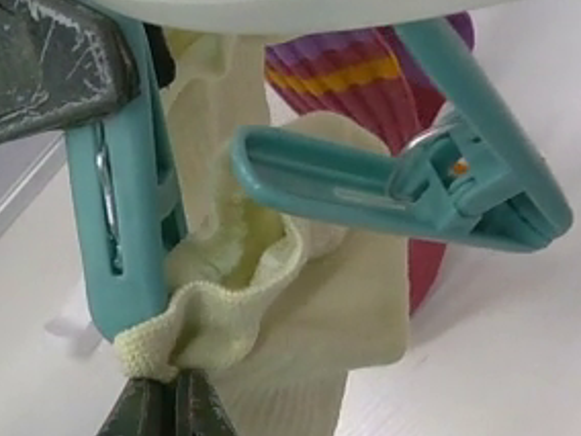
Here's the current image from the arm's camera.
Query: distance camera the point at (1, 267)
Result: Approx. 61.6 cm
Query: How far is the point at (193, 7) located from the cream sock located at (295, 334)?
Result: Approx. 7.3 cm
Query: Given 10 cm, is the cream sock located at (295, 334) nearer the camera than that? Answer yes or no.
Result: No
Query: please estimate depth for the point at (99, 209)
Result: Approx. 13.2 cm
